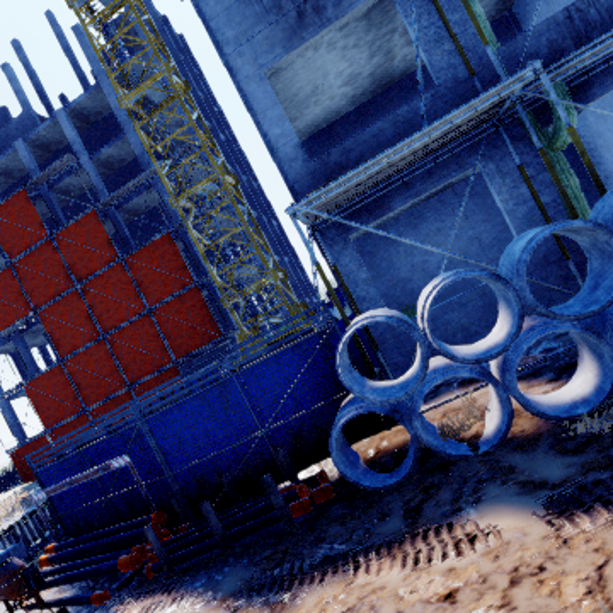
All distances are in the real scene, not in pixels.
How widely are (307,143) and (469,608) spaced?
17.8 m

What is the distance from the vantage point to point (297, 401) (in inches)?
363

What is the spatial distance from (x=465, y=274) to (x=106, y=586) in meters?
7.84

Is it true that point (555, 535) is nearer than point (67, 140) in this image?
Yes

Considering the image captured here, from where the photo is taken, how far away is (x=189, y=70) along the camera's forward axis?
161 ft

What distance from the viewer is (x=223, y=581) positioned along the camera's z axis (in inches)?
275

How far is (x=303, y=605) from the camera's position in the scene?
5.75 metres

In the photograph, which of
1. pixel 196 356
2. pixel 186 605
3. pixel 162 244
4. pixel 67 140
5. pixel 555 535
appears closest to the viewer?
pixel 555 535

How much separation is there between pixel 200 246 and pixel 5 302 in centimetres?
2204

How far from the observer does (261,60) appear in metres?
12.2

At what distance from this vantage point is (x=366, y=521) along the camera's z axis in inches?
278

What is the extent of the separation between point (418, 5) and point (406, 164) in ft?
10.8

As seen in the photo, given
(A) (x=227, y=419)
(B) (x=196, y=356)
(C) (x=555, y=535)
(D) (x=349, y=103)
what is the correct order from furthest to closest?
(B) (x=196, y=356), (D) (x=349, y=103), (A) (x=227, y=419), (C) (x=555, y=535)

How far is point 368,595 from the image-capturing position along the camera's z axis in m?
5.26

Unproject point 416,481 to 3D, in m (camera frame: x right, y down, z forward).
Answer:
(1.44, 2.39, 7.45)

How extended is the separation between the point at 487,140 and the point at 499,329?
520 cm

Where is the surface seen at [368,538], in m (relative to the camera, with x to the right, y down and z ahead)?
(0.74, 2.89, 6.65)

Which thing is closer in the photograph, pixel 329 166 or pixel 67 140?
pixel 329 166

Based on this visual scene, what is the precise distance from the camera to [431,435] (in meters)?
7.77

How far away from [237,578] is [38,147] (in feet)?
139

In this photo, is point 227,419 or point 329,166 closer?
point 227,419

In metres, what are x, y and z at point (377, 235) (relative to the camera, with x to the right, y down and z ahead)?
(2.35, -2.40, 20.04)

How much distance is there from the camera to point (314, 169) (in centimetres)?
1222
